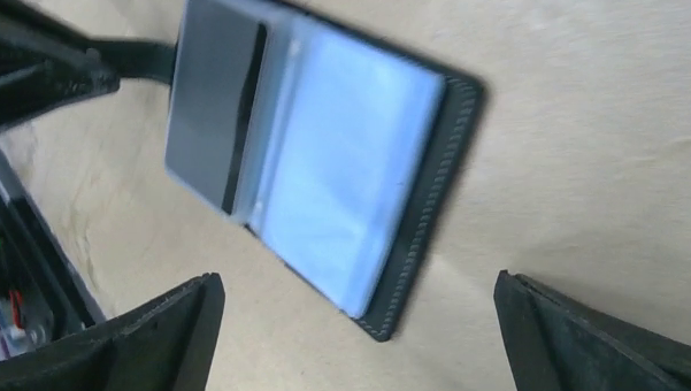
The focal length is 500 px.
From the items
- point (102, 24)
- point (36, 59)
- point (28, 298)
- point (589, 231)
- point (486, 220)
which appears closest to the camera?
point (589, 231)

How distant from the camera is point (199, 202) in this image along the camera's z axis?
0.26 metres

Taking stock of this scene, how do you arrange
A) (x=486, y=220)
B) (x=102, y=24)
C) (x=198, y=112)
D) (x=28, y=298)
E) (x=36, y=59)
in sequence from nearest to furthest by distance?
(x=486, y=220) → (x=36, y=59) → (x=198, y=112) → (x=102, y=24) → (x=28, y=298)

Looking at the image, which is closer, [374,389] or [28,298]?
[374,389]

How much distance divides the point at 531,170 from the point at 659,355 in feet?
0.25

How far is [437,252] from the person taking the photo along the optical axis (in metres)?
0.17

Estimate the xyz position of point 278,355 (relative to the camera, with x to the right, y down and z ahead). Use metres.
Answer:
(-0.031, 0.076, 0.241)

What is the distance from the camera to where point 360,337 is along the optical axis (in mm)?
204

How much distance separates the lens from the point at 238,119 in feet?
0.69

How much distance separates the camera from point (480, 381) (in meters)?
0.17

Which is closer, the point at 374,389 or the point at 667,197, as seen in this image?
the point at 667,197

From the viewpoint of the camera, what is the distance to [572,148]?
137 millimetres

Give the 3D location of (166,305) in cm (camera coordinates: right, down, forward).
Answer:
(-4.0, 2.4, 11.3)

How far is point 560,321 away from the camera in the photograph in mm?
101

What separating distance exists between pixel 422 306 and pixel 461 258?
0.03 m

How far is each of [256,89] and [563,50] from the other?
116 mm

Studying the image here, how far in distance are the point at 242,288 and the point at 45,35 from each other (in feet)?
0.47

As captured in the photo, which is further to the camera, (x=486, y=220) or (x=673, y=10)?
(x=486, y=220)

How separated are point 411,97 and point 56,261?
0.38 m

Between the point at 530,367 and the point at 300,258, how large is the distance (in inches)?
4.18

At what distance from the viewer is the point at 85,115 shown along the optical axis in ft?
1.10

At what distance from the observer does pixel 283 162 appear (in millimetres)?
202

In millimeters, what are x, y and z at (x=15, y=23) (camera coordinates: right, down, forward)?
(-129, -67, 195)
